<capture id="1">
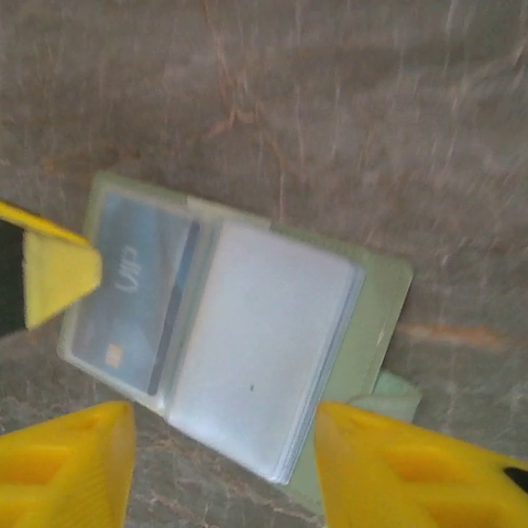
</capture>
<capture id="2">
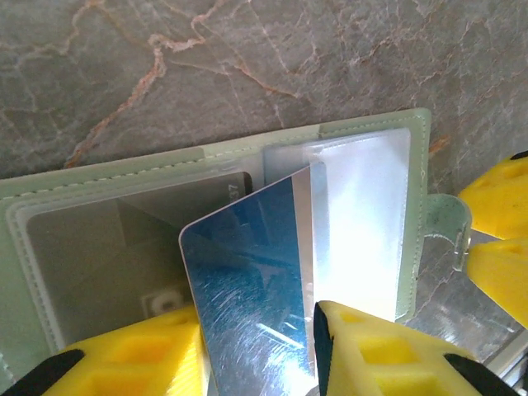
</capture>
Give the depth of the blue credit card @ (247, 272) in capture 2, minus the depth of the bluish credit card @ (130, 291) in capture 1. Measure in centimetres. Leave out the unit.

-12

